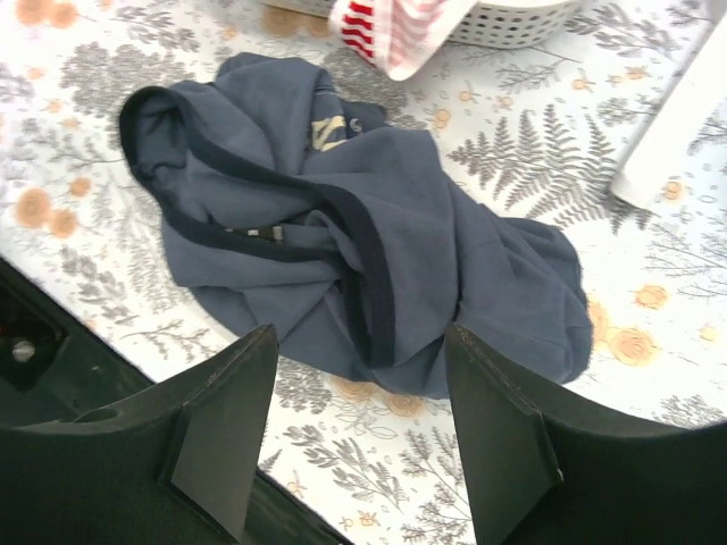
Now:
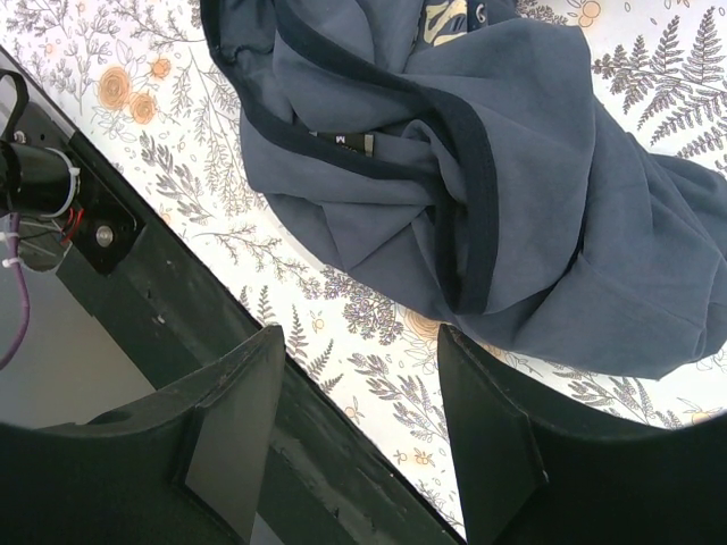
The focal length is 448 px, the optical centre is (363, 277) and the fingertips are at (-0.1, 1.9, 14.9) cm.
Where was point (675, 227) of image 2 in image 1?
[528, 271]
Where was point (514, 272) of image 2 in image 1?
[413, 325]
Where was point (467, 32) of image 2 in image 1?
[346, 139]
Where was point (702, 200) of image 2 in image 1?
[545, 247]
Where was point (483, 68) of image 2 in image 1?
[361, 165]
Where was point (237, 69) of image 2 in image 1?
[155, 182]
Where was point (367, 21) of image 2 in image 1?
[265, 136]
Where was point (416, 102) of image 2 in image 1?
[311, 196]
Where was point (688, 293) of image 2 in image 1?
[548, 321]
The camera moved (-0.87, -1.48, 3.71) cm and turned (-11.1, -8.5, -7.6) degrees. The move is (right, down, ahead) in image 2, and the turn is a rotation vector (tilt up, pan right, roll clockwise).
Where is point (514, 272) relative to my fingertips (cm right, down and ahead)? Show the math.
In image 1: (413, 325)
Lens distortion: small
Corrected for the turn = (413, 325) rotated by (11.1, 8.5, 7.6) degrees = (480, 249)
Shift in x = 480 - 514 = -34 px
Pixels from centre = 480 - 363 = 117 px
Depth = (focal length · move right - pixels from centre · move ahead) / shift = (448 · (-0.87) - 117 · 3.71) / (-34) = (-389.76 - 434.07) / (-34) = -823.83 / (-34) = 24.2 cm
Right of the camera = (x - centre x) · depth / focal length = (514 - 363) · 24.2 / 448 = 8.2 cm
Down from the camera = (y - centre y) · depth / focal length = (272 - 277) · 24.2 / 448 = -0.3 cm
Offset = (right, down, depth) - fingertips = (8.2, -0.3, 24.2) - (-0.1, 1.9, 14.9) = (8.3, -2.2, 9.3) cm
Between the fingers? no
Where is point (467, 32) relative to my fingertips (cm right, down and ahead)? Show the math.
In image 1: (346, 139)
Lens distortion: small, but the shift is too small to rely on once the turn is undone
Depth by eye ≈ 24.8 cm
Right of the camera = (x - centre x) · depth / focal length = (467 - 363) · 24.8 / 448 = 5.8 cm
Down from the camera = (y - centre y) · depth / focal length = (32 - 277) · 24.8 / 448 = -13.6 cm
Offset = (right, down, depth) - fingertips = (5.8, -13.6, 24.8) - (-0.1, 1.9, 14.9) = (5.9, -15.5, 9.9) cm
Between the fingers? no
